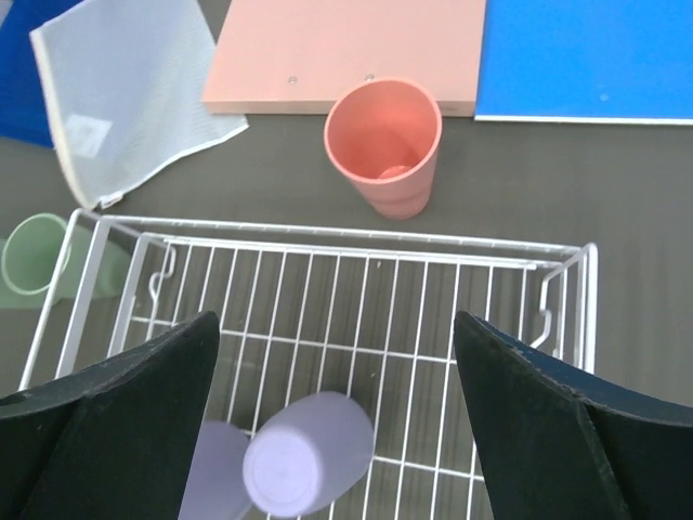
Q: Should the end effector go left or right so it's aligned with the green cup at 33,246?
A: left
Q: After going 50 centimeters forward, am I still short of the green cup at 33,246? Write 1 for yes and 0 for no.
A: 0
